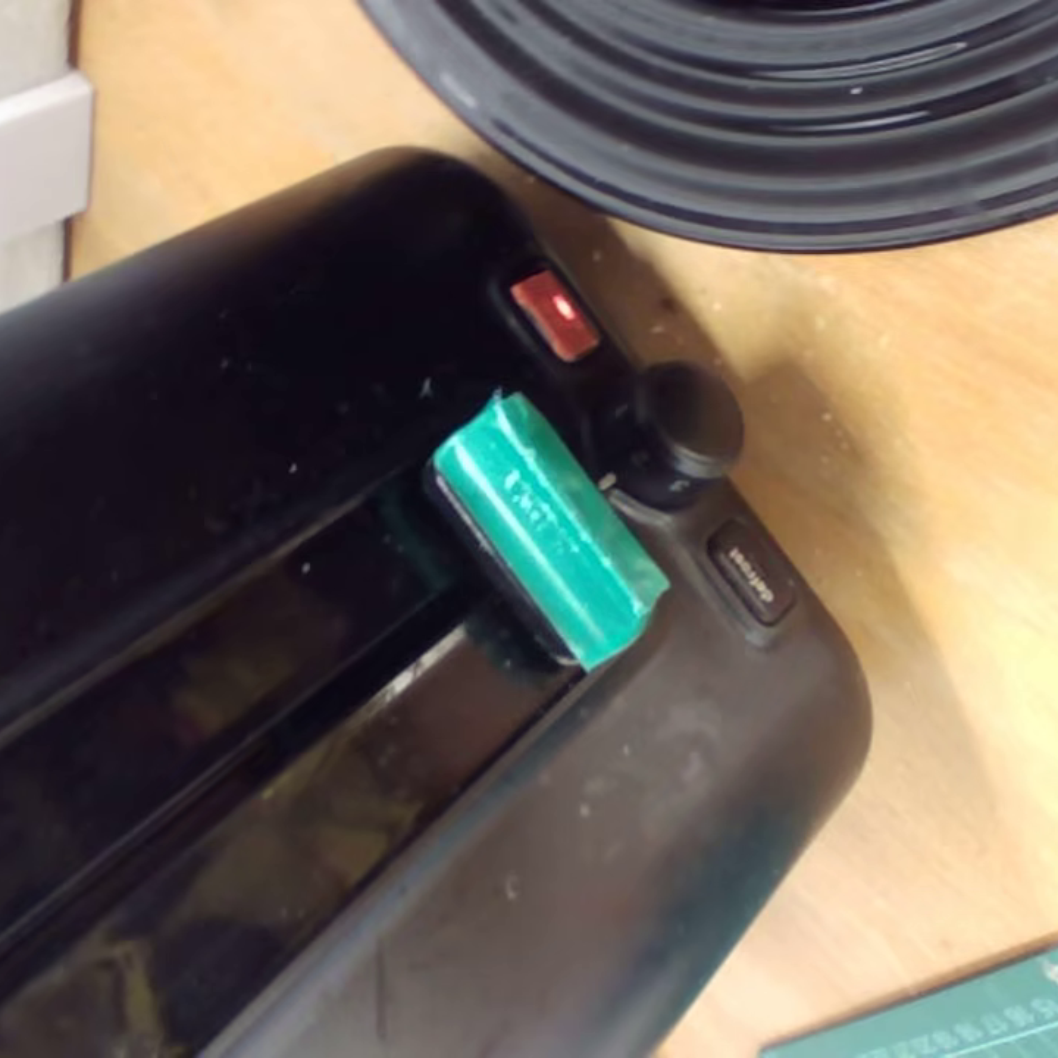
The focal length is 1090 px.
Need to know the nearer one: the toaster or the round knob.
The toaster.
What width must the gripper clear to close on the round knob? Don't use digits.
Three centimetres.
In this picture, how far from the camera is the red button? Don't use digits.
Twenty-nine centimetres.
